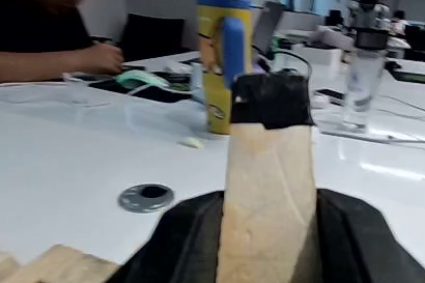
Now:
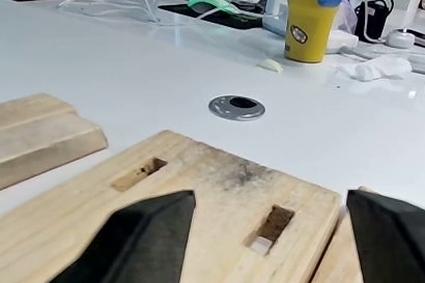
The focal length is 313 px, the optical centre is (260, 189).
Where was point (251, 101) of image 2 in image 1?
[162, 188]
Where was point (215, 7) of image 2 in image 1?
[144, 83]
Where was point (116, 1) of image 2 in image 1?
[43, 83]
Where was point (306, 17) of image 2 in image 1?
[219, 97]
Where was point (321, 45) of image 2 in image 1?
hidden
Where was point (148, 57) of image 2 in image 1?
[67, 148]
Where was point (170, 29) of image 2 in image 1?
[98, 109]
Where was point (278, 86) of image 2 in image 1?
[193, 166]
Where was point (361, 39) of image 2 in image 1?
hidden
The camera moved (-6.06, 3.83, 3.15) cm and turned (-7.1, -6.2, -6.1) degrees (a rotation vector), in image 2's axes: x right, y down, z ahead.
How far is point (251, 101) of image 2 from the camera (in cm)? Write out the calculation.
Match in image 1: (162, 188)
Lens distortion: small
With the camera's turn undone = (162, 188) rotated by (7.1, 6.2, 6.1) degrees = (200, 141)
Shift in x = 200 - 251 = -51 px
Pixels from centre = 200 - 260 = -60 px
Depth = (focal length * move right - pixels from centre * move ahead) / shift = (313 * (-6.06) - (-60) * 3.15) / (-51) = (-1896.78 - (-189)) / (-51) = -1707.78 / (-51) = 33.5 cm
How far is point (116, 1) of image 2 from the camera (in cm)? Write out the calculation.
Match in image 1: (43, 83)
Lens distortion: small
With the camera's turn undone = (43, 83) rotated by (7.1, 6.2, 6.1) degrees = (94, 25)
Shift in y = 25 - 1 = 24 px
Pixels from centre = 25 - 189 = -164 px
Depth = (focal length * move down - pixels from centre * move ahead) / shift = (313 * 3.83 - (-164) * 3.15) / 24 = (1198.79 - (-516.6)) / 24 = 1715.39 / 24 = 71.5 cm
